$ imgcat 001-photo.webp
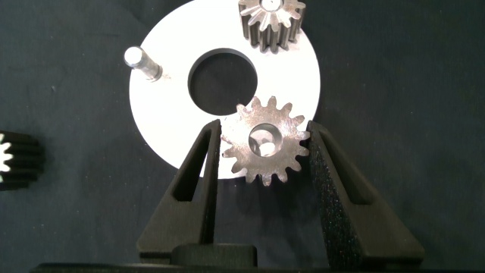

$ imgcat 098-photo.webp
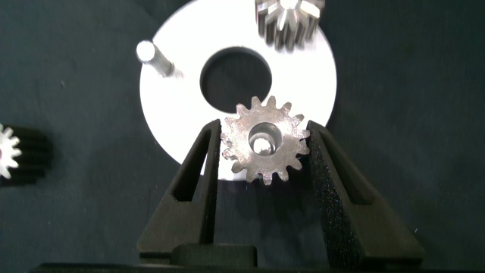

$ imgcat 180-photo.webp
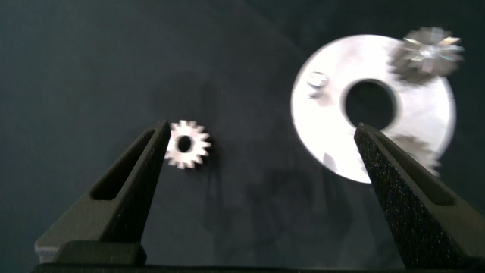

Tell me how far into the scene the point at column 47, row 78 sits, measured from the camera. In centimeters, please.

25.9

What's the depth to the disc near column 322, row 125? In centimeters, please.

22.3

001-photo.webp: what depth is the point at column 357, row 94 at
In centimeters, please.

17.9

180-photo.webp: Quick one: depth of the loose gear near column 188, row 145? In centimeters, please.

21.9

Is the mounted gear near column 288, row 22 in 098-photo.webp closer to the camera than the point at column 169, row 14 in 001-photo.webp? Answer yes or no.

yes

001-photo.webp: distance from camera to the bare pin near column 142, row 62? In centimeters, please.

15.8

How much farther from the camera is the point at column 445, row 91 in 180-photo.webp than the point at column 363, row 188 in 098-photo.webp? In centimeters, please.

13.6

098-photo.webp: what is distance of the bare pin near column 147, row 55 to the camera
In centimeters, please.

15.1

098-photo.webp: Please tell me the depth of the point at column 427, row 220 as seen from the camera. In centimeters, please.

16.1

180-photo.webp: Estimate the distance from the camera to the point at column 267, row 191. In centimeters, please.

22.3

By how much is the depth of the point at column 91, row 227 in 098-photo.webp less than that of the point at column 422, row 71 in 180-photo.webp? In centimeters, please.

2.6

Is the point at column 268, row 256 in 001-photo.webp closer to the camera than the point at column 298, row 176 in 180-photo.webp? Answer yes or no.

yes

